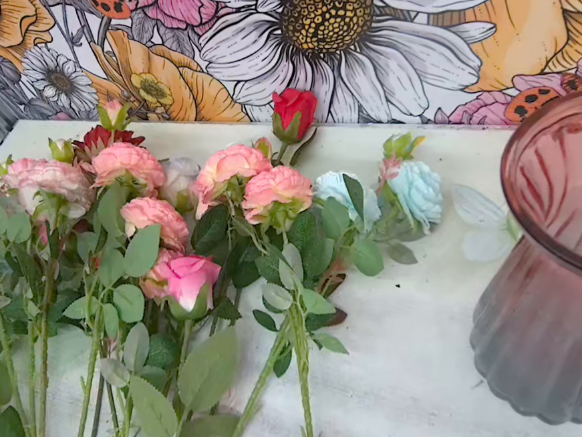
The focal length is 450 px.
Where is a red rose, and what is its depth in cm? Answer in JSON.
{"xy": [295, 103], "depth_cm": 53.6}
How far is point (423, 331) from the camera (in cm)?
39.4
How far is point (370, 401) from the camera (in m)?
0.375
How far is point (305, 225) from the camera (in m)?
0.430
